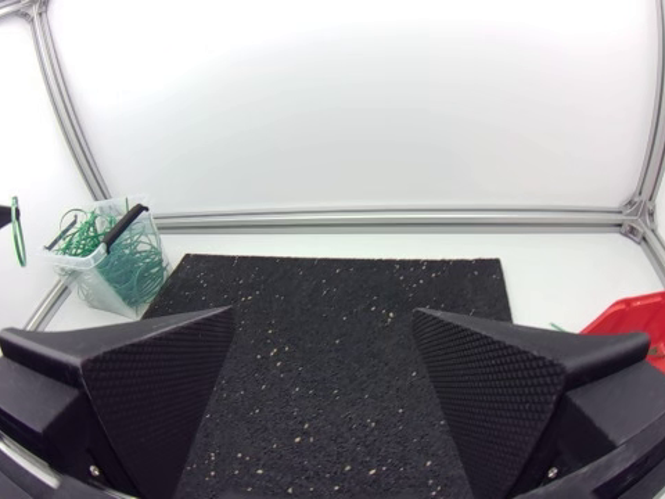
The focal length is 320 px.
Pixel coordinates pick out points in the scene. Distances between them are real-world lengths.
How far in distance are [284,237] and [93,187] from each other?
59.7 centimetres

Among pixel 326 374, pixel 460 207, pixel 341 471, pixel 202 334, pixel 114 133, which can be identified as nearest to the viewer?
pixel 202 334

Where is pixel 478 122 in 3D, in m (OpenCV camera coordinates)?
(0.241, -0.205, 0.446)

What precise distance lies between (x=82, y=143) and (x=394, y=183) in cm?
80.8

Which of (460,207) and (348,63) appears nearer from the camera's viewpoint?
(348,63)

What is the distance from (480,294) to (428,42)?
1.250 ft

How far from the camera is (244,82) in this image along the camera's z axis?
48.1 cm

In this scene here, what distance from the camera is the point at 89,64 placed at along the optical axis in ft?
1.564

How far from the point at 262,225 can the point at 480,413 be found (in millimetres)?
608

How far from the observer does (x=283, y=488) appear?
26.4cm

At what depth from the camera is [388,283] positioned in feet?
1.542

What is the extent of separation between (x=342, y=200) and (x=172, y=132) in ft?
1.291

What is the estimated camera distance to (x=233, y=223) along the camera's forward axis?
655 millimetres

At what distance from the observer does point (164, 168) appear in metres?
0.649

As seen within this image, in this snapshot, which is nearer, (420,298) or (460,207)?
(420,298)

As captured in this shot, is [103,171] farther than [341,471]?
Yes

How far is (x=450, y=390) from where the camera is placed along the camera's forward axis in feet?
0.289

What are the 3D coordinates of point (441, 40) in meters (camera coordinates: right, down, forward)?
(0.164, -0.308, 0.374)

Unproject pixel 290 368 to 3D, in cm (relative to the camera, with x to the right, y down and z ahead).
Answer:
(-5.4, 15.4, 38.6)

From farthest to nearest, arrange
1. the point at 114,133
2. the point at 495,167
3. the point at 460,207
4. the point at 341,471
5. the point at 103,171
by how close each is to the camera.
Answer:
the point at 103,171
the point at 114,133
the point at 460,207
the point at 495,167
the point at 341,471

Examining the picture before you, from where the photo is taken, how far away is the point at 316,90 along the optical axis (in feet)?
1.551

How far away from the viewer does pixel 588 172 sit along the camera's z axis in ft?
1.432

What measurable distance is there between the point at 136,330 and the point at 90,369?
2.3cm
